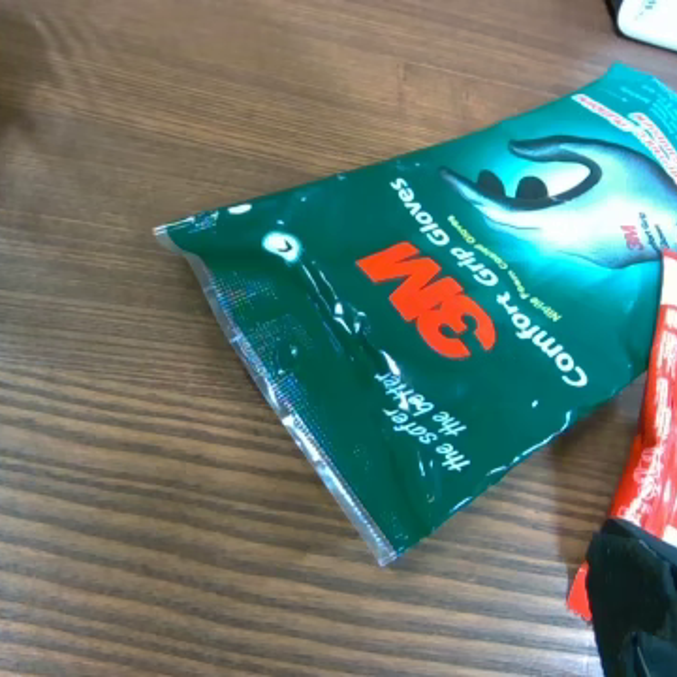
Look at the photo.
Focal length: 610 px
In the left-right direction, how far is the green bag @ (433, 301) from the fingers?
(A) 5.8 centimetres right
(B) 5.8 centimetres left
A
How much more must the gripper move forward for its fingers to be level with the green bag?
(A) 13.8 centimetres
(B) 7.1 centimetres
(C) 27.0 centimetres
(D) 52.8 centimetres
A
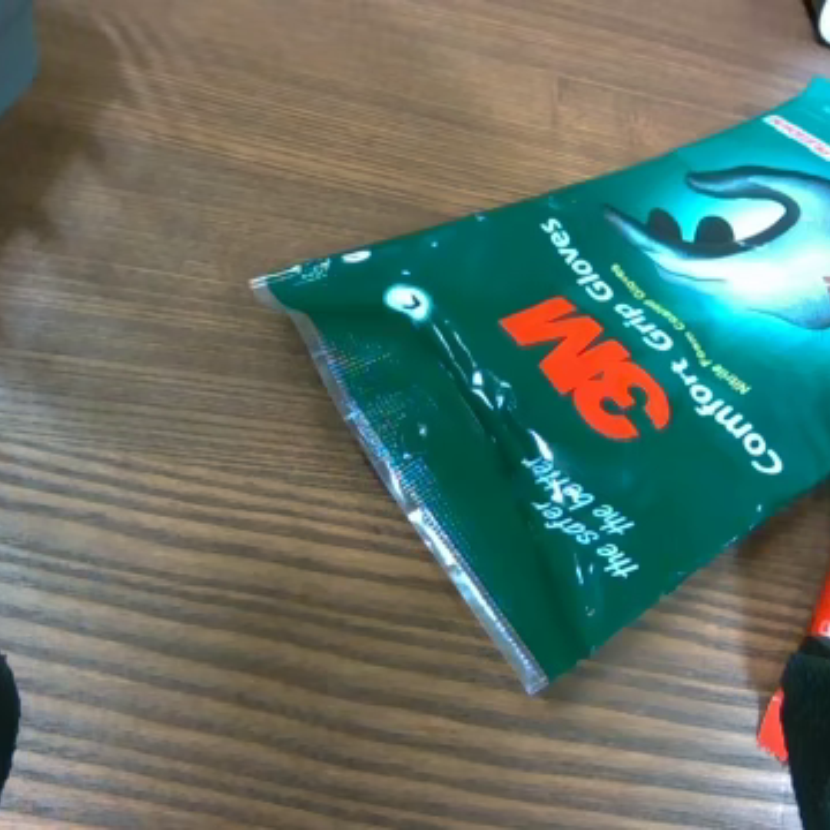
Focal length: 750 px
In the left-right direction, how far is the green bag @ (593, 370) from the fingers?
(A) 5.8 centimetres left
(B) 5.8 centimetres right
B
How much more must the gripper move forward for its fingers to be level with the green bag?
(A) 13.8 centimetres
(B) 7.4 centimetres
A
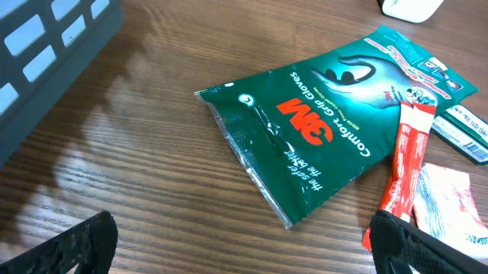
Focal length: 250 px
In the left-right direction, how far is the green bag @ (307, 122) from the fingers?
(A) 5.8 centimetres right
(B) 5.8 centimetres left
A
How much more must the gripper move forward for its fingers to be level with the green bag?
(A) 13.8 centimetres
(B) 29.7 centimetres
A
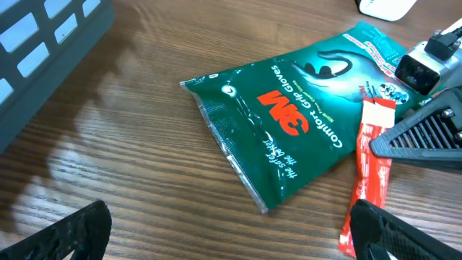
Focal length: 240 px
In the left-right direction, how far is the green bag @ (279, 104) from the fingers?
(A) 4.8 centimetres right
(B) 4.8 centimetres left
A
How much more must the gripper move forward for its fingers to be level with the green bag?
(A) 15.0 centimetres
(B) 3.5 centimetres
(C) 7.3 centimetres
(D) 30.9 centimetres
A
